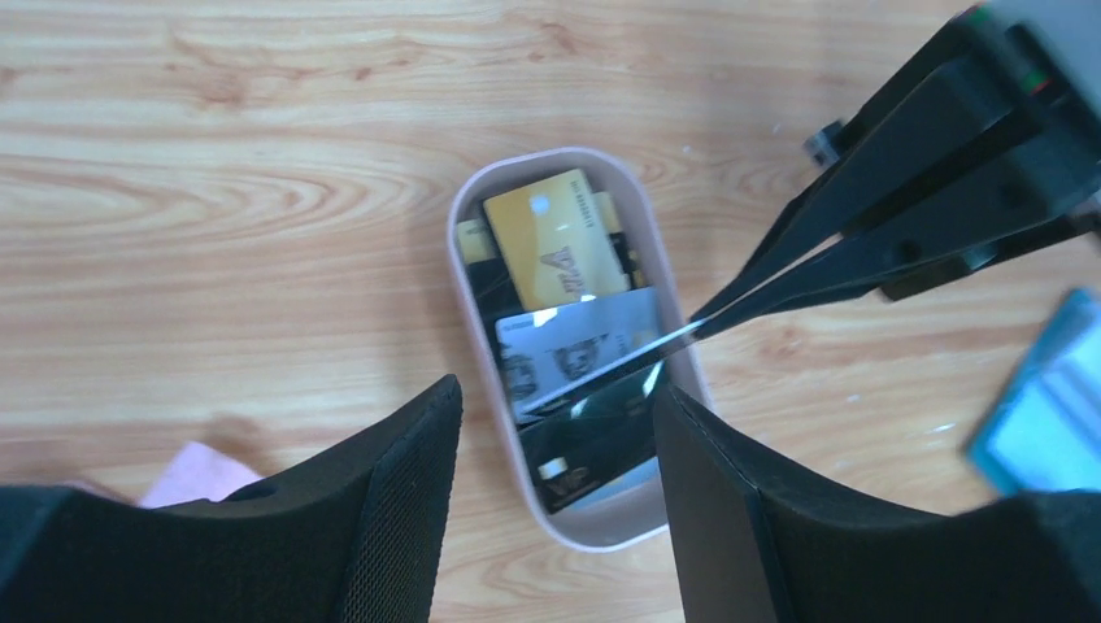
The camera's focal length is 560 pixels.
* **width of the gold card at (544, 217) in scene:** 5 cm.
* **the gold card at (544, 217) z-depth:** 28 cm.
